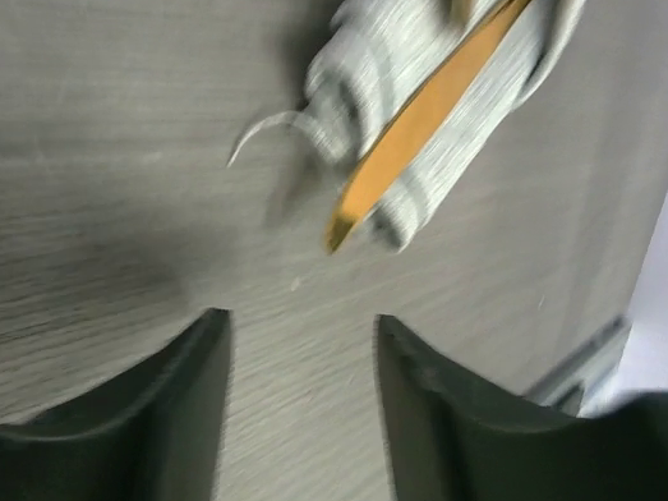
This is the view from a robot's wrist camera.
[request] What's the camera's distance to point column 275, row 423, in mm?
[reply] It's 204 millimetres away.
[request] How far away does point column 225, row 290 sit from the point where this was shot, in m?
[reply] Roughly 0.164 metres.
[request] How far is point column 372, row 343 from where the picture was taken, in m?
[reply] Approximately 0.241 metres.
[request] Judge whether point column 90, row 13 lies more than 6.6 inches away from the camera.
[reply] no
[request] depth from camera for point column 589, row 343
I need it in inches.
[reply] About 23.1 inches.
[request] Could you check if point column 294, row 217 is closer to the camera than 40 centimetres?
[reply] yes
